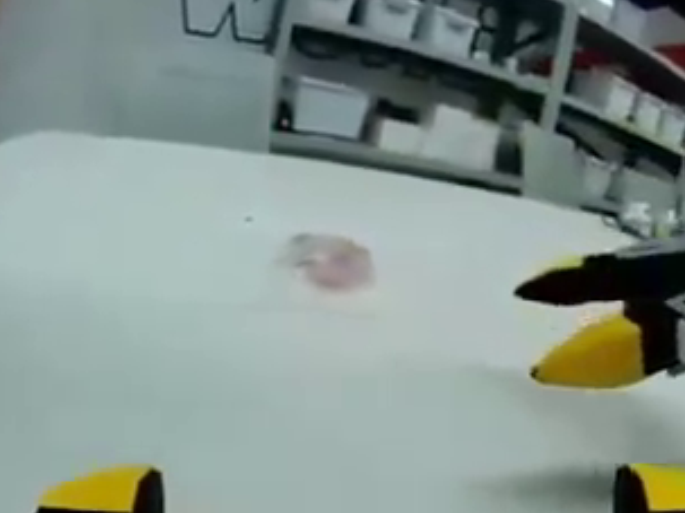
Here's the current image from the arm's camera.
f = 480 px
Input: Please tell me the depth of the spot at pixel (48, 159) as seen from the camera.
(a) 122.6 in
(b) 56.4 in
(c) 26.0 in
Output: c
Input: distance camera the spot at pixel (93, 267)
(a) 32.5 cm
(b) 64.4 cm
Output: a
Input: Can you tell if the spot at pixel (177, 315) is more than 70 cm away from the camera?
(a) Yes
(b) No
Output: b
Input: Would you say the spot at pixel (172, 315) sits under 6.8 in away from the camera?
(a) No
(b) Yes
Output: a
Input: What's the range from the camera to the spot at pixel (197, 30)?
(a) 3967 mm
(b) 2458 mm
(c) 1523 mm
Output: b
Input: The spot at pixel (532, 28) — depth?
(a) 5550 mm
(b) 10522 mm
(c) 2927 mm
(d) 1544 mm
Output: c
